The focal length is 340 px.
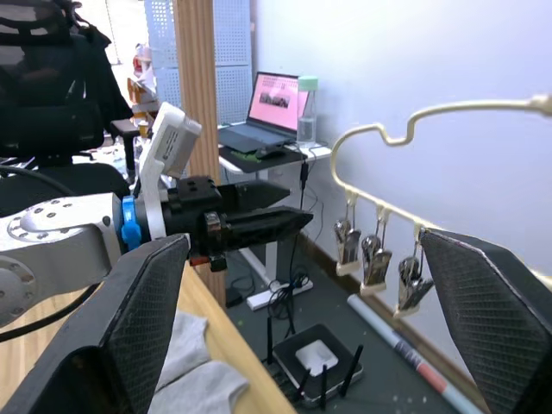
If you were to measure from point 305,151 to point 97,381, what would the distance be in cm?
124.5

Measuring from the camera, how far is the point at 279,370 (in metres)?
1.034

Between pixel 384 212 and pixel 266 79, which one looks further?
pixel 266 79

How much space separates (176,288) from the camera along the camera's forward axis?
0.097 m

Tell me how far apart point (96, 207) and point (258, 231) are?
0.353 feet

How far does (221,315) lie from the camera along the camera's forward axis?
1.581 feet

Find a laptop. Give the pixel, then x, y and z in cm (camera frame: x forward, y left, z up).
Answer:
(277, 98), at (151.7, 0.9, 47.7)

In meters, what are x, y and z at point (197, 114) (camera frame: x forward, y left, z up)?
(0.479, 0.117, 0.129)

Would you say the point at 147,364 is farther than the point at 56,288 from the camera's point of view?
No

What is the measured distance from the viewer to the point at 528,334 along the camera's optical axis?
62 mm

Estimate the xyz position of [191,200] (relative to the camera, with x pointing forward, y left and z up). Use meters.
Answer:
(0.228, 0.059, 0.003)

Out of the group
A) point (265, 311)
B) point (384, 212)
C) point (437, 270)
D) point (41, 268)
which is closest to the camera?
point (437, 270)

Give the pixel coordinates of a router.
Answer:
(315, 358)

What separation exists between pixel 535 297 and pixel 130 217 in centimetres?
21.2

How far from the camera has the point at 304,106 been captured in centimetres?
139.0

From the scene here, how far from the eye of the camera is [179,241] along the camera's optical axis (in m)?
0.098

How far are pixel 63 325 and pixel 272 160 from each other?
1130 mm

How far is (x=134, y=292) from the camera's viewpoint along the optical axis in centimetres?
6.9

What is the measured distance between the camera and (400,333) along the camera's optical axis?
1202mm
